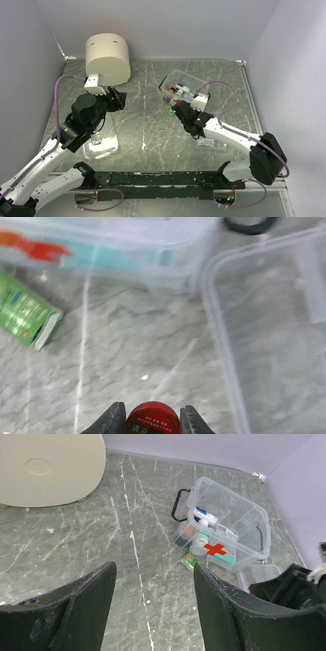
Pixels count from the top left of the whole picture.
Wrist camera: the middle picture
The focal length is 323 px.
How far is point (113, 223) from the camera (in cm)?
11.8
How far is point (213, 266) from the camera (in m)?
0.233
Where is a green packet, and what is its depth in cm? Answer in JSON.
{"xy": [15, 306], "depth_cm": 22.3}
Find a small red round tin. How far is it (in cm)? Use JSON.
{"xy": [153, 429], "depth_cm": 14.6}
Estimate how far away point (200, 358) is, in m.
0.235
